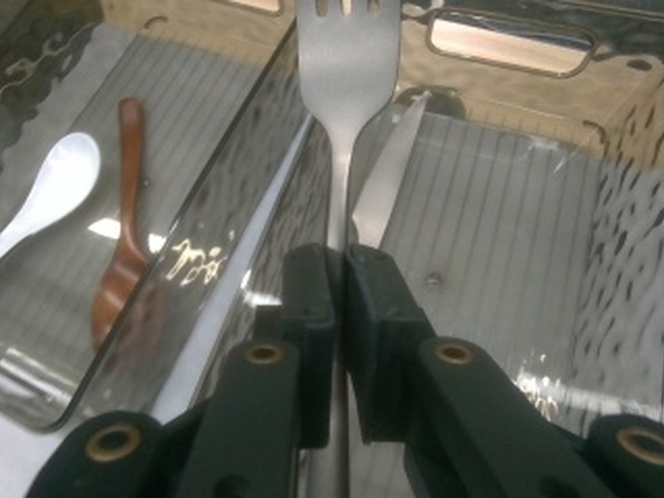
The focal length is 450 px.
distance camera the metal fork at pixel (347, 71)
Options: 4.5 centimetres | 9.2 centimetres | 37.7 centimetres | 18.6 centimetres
9.2 centimetres

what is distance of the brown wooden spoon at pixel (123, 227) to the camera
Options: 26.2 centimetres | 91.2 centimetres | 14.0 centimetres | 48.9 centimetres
26.2 centimetres

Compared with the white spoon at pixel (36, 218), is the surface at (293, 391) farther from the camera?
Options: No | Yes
No

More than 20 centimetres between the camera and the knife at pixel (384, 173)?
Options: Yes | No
Yes

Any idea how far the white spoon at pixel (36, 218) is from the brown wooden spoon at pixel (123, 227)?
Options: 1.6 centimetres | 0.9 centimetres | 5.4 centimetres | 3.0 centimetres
5.4 centimetres

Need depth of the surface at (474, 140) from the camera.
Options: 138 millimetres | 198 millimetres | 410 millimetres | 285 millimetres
285 millimetres

